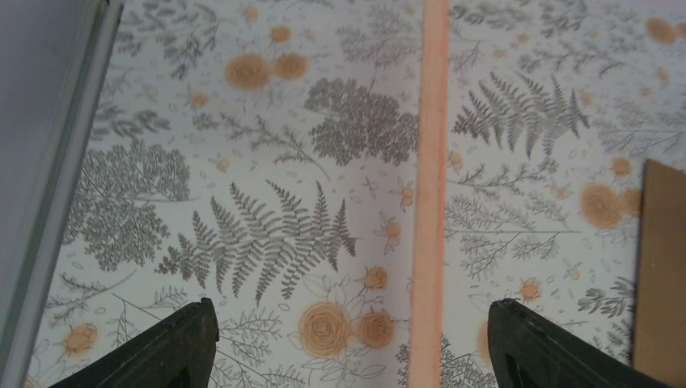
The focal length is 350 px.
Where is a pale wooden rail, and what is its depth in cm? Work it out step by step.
Position in the image: (427, 287)
Endpoints: (416, 193), (444, 194)
Apparent size = sqrt((444 - 416)**2 + (194 - 193)**2) = 28 px
Physical size ~ 1.9 cm
Distance from the camera = focal length * physical size / apparent size = 350 * 1.9 / 28 = 23.8 cm
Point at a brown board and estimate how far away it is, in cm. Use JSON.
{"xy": [661, 295], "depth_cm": 31.6}
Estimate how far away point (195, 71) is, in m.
0.321
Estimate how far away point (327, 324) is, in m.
0.273
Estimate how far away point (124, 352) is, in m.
0.065
